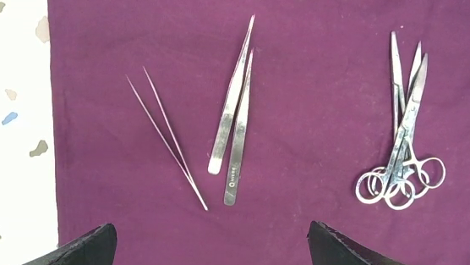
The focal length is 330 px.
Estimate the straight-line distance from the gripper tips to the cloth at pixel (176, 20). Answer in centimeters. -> 18.8
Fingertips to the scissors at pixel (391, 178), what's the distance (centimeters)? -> 21.3
